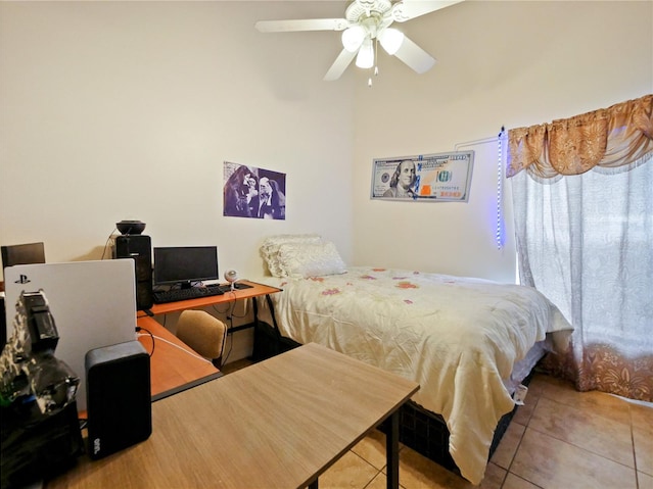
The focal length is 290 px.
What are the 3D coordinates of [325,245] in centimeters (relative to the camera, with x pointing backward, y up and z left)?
(-295, -1, 1)

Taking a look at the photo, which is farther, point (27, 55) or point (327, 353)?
point (27, 55)

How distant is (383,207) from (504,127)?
1.39m

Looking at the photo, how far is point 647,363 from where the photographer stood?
1.97 meters

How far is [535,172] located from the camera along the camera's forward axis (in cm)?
232

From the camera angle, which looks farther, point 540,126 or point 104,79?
point 540,126

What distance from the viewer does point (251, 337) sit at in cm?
276

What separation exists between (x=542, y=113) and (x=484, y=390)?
2303mm

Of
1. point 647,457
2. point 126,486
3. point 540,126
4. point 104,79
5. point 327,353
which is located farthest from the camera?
point 540,126

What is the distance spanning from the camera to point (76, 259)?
1.81m

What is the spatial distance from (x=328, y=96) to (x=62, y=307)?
3266 millimetres

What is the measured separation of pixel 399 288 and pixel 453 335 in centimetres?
77

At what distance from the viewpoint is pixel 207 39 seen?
2.34 meters

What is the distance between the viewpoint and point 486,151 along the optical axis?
2712 mm

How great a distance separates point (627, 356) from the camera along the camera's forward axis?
2.02 m

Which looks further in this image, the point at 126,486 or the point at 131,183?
the point at 131,183

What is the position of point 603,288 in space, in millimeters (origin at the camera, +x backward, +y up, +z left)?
(-2072, -310, -1952)

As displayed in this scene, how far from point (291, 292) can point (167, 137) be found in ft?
4.82

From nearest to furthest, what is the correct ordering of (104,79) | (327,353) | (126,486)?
(126,486) < (327,353) < (104,79)

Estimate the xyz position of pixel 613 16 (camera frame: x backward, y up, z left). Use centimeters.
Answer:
(-207, 160, -202)

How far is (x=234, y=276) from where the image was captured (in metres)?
2.30

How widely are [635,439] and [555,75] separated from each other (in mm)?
2540

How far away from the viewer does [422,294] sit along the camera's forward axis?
195 centimetres
